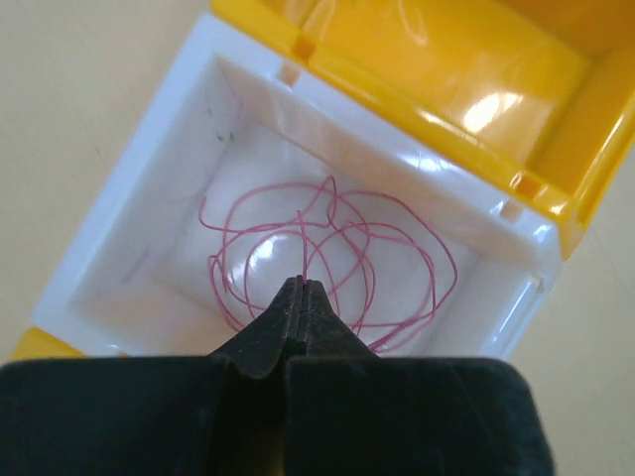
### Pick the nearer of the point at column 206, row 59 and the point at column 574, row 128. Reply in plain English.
Going with the point at column 206, row 59.

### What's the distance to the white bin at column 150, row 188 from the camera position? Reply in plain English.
Its depth is about 14 cm.

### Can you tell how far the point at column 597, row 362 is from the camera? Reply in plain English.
It's roughly 22 cm from the lens.

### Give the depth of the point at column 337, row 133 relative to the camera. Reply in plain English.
14 cm from the camera.

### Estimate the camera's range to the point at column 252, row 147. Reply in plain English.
Approximately 20 cm.

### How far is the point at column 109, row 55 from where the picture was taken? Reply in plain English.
It's about 20 cm away.

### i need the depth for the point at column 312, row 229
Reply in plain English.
20 cm from the camera.

